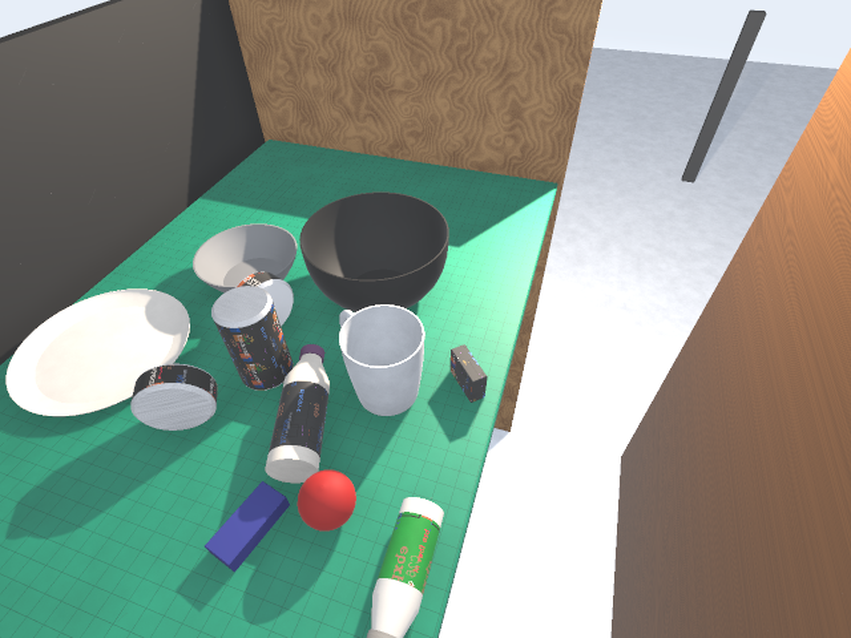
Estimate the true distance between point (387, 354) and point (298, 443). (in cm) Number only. 16.5
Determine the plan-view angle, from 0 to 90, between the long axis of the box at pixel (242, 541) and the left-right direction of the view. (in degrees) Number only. 58
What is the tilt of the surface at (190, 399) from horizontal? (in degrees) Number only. 90
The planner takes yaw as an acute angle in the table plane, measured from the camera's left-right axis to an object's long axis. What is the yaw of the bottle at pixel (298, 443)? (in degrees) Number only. 88
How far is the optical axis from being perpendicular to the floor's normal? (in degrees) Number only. 46
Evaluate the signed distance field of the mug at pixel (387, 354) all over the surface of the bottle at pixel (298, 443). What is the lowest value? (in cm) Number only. 2.6
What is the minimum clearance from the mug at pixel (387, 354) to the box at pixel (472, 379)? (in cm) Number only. 4.0
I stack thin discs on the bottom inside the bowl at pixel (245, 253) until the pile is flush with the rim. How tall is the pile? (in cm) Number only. 4.5
